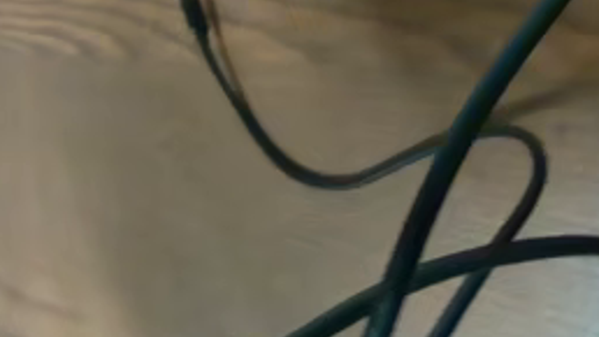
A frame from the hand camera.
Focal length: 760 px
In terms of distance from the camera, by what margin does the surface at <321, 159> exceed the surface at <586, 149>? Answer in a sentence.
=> My estimate is 102 millimetres.
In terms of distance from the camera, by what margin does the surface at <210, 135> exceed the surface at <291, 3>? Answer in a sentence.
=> My estimate is 63 millimetres.
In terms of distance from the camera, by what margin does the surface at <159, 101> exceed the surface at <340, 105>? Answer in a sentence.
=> My estimate is 115 millimetres.
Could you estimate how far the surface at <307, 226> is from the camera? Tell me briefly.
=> Around 342 millimetres.
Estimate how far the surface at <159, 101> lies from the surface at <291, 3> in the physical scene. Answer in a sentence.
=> My estimate is 127 millimetres.
